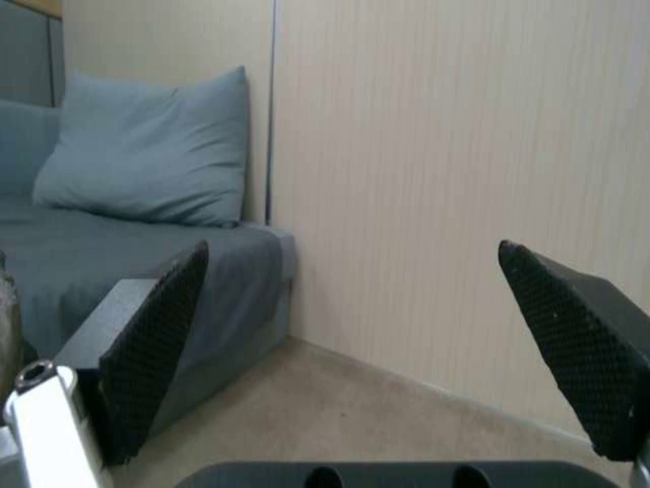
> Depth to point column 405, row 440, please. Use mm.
786 mm
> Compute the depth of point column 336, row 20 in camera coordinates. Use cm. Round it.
98 cm
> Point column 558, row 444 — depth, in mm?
811 mm
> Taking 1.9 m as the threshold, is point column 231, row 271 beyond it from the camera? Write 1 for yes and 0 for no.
0
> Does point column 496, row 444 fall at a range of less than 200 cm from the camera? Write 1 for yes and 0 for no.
1
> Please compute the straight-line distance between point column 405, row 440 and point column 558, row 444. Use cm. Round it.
39 cm
